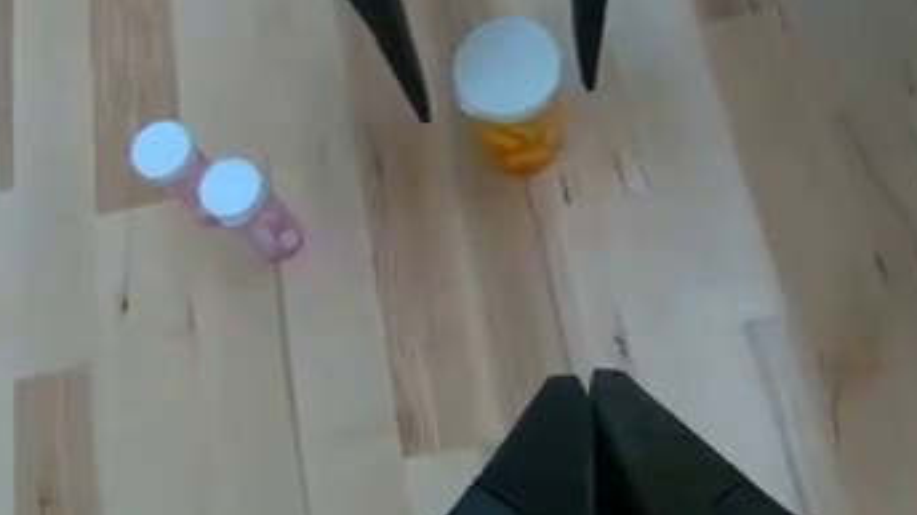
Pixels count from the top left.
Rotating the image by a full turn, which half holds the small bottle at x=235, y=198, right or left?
left
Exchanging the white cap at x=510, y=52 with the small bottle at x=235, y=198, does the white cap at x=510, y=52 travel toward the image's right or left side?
left
